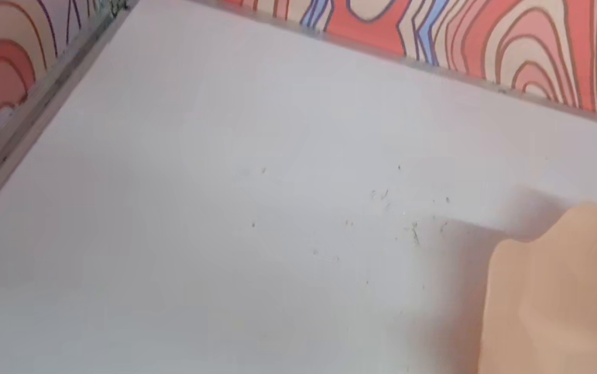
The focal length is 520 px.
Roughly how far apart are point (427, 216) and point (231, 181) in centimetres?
16.8

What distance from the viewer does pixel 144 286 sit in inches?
15.06

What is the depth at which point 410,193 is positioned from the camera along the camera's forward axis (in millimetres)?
455

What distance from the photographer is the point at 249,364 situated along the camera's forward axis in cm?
35.5

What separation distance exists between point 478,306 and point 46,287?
30.8cm

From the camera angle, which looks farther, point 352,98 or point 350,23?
point 350,23

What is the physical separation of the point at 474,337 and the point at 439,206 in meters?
0.116

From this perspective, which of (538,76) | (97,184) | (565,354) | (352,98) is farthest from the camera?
(538,76)

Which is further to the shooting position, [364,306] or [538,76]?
[538,76]

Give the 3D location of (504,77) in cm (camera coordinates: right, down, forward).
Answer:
(24.5, -12.0, 58.3)

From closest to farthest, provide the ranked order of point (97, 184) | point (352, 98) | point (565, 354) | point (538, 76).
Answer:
point (565, 354) → point (97, 184) → point (352, 98) → point (538, 76)

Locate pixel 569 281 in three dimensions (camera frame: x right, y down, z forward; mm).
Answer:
(218, 71, 386)

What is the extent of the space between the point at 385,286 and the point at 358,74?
9.18 inches

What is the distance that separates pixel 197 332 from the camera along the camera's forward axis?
366 millimetres

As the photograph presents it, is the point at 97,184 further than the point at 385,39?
No

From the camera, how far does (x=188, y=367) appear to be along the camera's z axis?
1.153 feet

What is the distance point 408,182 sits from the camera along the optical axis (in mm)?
463

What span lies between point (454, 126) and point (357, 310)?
22.7 cm

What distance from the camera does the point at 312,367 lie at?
0.356m

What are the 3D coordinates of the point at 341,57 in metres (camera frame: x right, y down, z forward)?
(0.051, -0.129, 0.558)

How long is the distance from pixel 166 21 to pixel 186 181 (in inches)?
7.62

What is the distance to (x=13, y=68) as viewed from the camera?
509 mm

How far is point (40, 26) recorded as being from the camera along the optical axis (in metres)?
0.527
